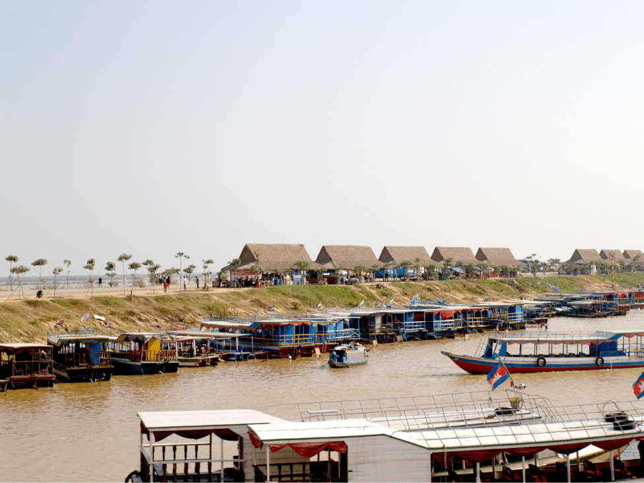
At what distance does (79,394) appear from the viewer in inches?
1379

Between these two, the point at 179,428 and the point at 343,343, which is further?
the point at 343,343

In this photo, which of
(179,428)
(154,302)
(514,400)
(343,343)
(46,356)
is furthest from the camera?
(154,302)

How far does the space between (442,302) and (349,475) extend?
208 feet

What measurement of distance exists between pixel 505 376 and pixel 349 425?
410 inches

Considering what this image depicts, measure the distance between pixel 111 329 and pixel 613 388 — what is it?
40994 mm

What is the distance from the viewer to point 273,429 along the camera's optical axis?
1612 centimetres

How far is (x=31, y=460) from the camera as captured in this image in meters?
22.7

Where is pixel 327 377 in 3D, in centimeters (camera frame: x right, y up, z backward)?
(34, -881, -4062)

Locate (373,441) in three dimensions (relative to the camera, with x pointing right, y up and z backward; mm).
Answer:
(1266, -4920, -15422)

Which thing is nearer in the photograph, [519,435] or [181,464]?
[519,435]

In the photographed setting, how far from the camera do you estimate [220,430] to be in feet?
54.6

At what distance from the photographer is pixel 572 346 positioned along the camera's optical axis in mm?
55812

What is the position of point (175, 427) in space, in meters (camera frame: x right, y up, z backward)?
(-3.79, -4.80, -16.22)

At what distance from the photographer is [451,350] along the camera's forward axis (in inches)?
2121

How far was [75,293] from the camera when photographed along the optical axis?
70.8m

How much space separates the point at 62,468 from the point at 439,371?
88.0 feet

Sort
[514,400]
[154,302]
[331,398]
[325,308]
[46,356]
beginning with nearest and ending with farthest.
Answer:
[514,400], [331,398], [46,356], [154,302], [325,308]

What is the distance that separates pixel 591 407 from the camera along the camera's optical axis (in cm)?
2973

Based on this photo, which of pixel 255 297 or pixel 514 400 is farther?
pixel 255 297

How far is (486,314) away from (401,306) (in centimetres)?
978

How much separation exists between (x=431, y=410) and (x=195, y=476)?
14522 millimetres

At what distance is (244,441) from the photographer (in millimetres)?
16766
